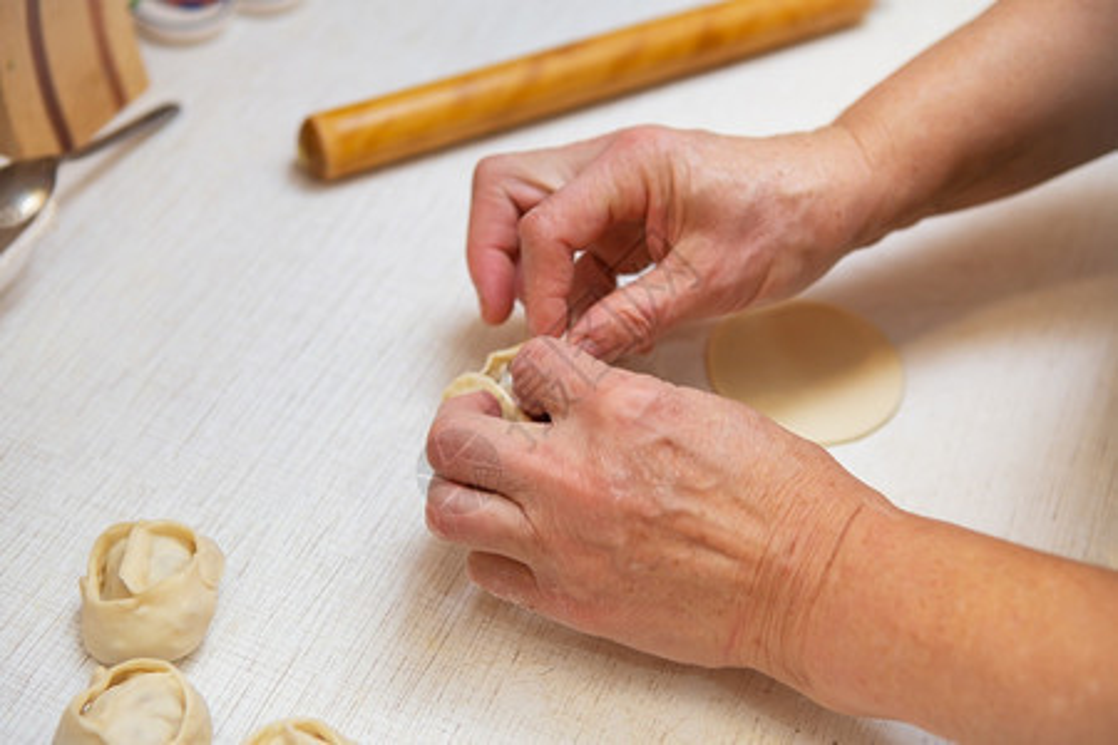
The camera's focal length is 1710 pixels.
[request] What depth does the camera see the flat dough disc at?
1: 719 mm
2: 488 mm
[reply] 1
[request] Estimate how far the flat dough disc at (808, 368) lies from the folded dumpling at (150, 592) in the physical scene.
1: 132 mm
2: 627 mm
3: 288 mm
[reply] 3
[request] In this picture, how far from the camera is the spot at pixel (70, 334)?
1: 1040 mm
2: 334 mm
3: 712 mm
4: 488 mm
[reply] 3
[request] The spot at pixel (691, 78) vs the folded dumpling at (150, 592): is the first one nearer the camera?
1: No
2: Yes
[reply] 1
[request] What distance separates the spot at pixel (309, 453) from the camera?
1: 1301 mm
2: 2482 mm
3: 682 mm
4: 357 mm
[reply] 3
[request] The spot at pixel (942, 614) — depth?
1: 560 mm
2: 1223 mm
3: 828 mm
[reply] 1
